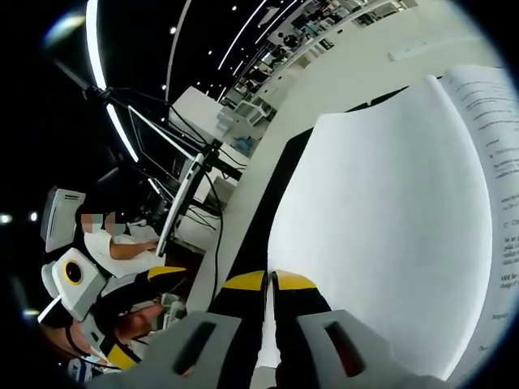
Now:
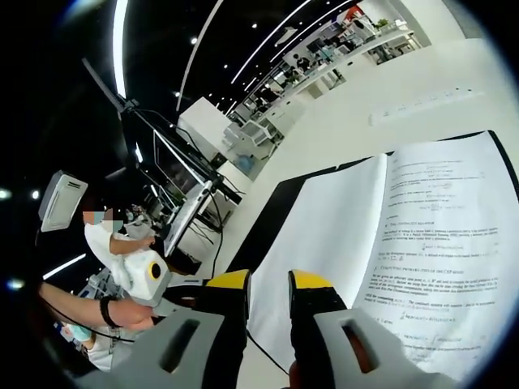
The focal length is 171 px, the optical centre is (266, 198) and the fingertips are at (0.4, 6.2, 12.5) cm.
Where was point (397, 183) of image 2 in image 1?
[472, 102]
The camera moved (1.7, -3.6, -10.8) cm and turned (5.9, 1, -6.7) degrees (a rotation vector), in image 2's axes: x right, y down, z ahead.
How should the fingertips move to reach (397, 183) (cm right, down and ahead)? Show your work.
Same point in image 1: (472, 102)
Lens distortion: too large to triangulate
Depth by eye ≈ 15.7 cm
Right of the camera ≈ 15.4 cm
Down from the camera ≈ -1.7 cm
Offset = (right, down, depth) − fingertips = (15.4, -1.7, 15.7) − (0.4, 6.2, 12.5) = (15.0, -7.9, 3.2) cm
Between the fingers? no
